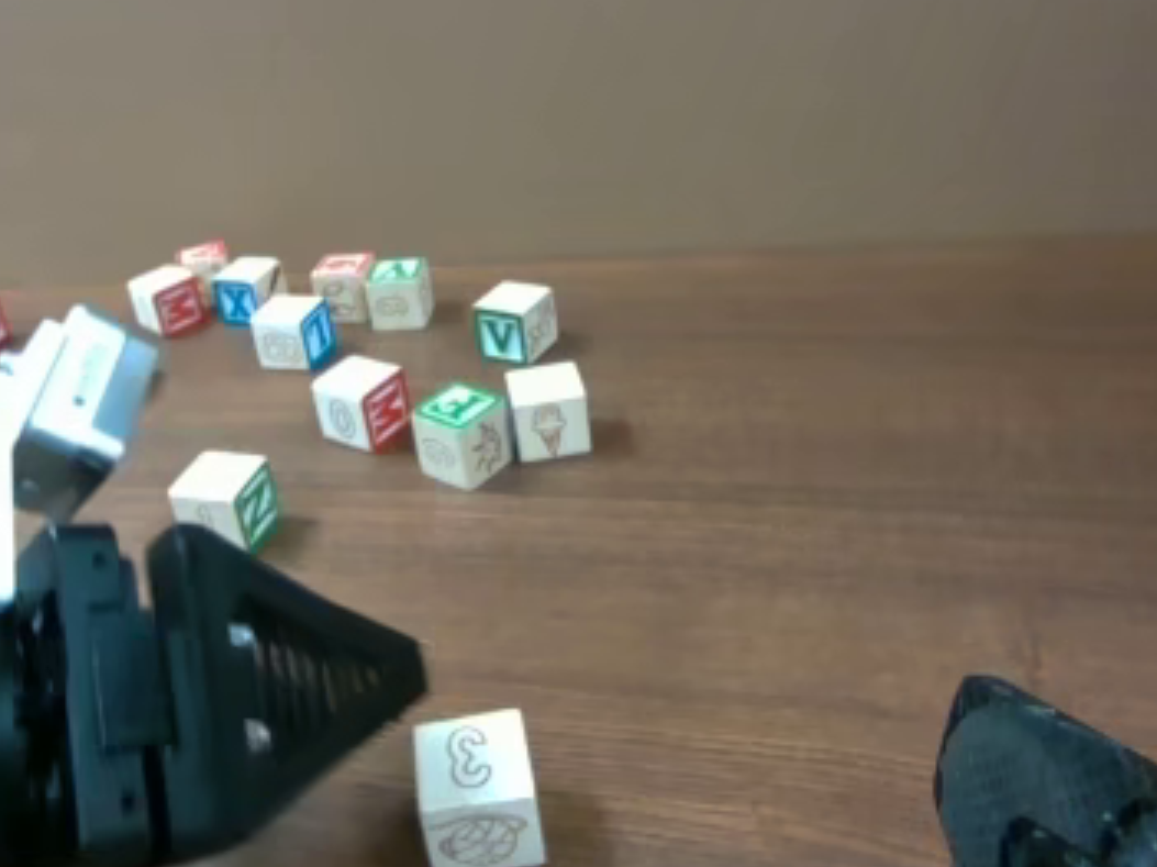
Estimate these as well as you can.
Question: Which sits further from the lens, the neighbour cube @ (403,281) or the cat cube @ (459,420)? Reply in plain English.
Answer: Looks like the neighbour cube.

Question: Work out how far the red-faced cube @ (166,288) is from the camera's viewpoint. Reply in plain English.
Answer: About 61.6 cm from the camera.

Question: the cat cube @ (459,420), width
Reply in plain English.
Answer: Roughly 3.7 cm.

